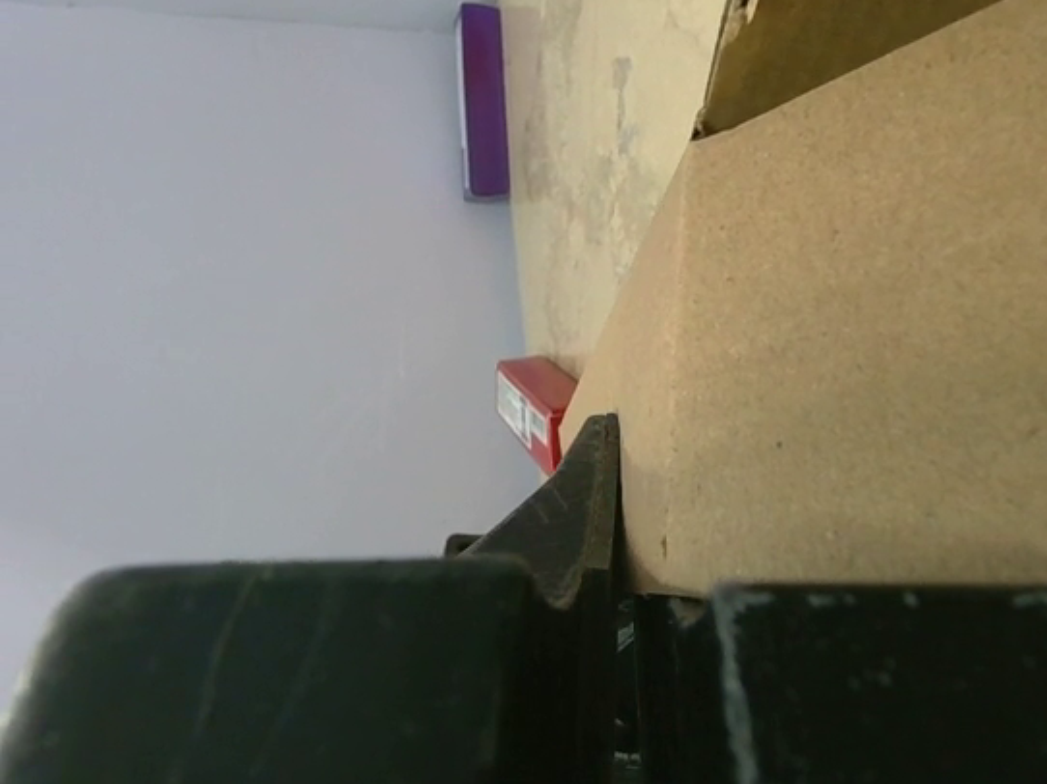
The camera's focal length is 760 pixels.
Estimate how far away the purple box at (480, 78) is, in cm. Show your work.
Actual size ≈ 19.3 cm
Endpoints: (476, 2), (487, 200)
Size in the image = √((487 − 476)² + (200 − 2)²) = 198 px
Distance = focal length × actual size / size in the image = 760 × 19.3 / 198 = 74.1 cm
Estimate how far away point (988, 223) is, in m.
0.074
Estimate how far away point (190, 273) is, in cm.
69.5
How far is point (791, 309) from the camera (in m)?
0.084
